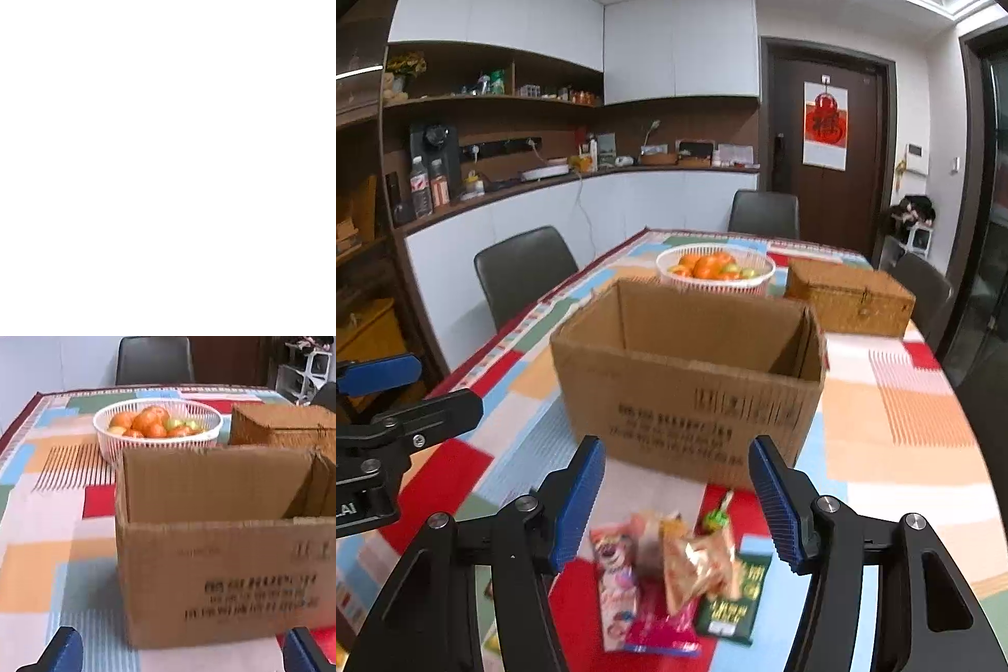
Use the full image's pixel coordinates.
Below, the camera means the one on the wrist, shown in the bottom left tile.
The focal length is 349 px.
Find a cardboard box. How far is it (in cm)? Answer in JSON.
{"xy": [243, 548], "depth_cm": 26.0}
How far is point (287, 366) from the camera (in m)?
2.069
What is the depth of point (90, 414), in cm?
87.7
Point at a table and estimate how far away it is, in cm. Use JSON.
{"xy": [28, 566], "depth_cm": 42.0}
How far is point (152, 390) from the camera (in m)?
1.090
